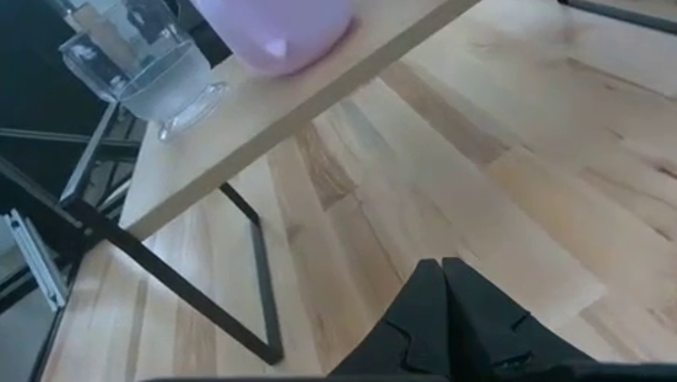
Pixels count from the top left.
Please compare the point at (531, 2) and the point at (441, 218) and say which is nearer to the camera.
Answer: The point at (441, 218).
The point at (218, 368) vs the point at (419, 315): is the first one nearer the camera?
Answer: No.
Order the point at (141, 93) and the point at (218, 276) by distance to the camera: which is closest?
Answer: The point at (141, 93).
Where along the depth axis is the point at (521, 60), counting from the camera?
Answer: 44.5 cm.
